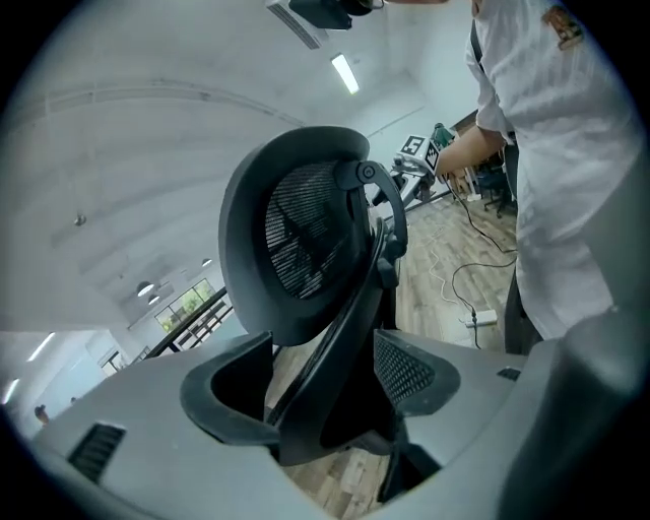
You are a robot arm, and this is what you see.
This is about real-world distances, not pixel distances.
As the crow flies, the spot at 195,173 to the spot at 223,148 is 3.1 feet.
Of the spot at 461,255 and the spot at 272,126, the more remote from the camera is the spot at 272,126.
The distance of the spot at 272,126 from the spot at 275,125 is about 0.3 feet.
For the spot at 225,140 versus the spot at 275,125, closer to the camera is the spot at 225,140.
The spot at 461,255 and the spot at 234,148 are 17.2 feet apart.
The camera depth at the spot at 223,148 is 9.6 feet.
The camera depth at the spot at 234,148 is 10.4 feet.
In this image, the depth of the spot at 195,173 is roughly 9.5 feet.
